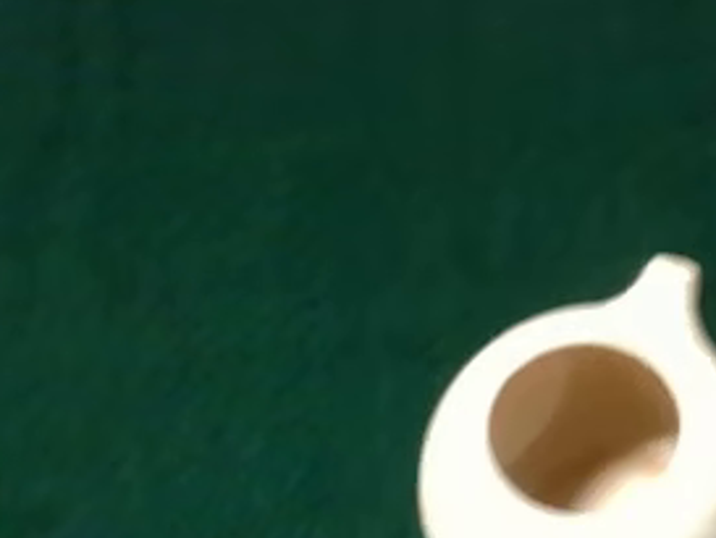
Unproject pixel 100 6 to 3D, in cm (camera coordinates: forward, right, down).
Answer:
(59.0, -9.2, -9.5)

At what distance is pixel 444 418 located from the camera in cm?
36.3

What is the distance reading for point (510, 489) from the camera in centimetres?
34.5

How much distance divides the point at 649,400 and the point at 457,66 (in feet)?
0.621

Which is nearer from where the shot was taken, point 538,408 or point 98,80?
point 538,408

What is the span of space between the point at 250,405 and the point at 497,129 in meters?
0.120

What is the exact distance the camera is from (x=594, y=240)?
464 mm

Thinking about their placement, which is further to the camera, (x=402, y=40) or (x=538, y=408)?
(x=402, y=40)

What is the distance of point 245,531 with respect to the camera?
1.407 feet

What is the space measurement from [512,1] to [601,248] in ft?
0.390

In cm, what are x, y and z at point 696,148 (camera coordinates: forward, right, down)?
(47.8, 10.3, -3.7)

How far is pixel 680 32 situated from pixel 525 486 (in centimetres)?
20.3

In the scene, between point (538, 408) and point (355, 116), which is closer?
point (538, 408)

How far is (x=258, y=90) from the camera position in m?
0.541

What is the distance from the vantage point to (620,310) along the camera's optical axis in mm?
366

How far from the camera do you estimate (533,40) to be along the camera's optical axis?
1.727 ft

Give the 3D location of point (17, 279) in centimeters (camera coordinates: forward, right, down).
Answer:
(50.7, -10.4, 0.3)

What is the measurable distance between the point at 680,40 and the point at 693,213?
7.6 centimetres

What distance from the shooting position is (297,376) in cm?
45.8

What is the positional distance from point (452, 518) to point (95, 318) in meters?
0.175

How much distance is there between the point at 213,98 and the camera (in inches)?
21.37
